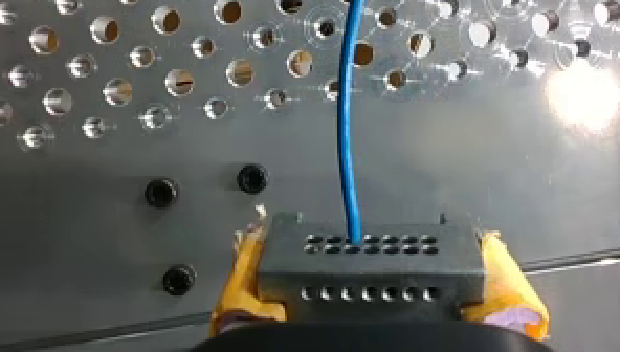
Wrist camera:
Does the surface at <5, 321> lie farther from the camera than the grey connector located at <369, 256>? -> yes
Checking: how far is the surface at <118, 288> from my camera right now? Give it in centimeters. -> 22.1cm
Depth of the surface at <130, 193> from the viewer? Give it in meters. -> 0.216m
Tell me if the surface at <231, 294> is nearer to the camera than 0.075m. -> no
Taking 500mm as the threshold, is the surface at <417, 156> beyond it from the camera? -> no
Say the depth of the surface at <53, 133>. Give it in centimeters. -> 21.5cm
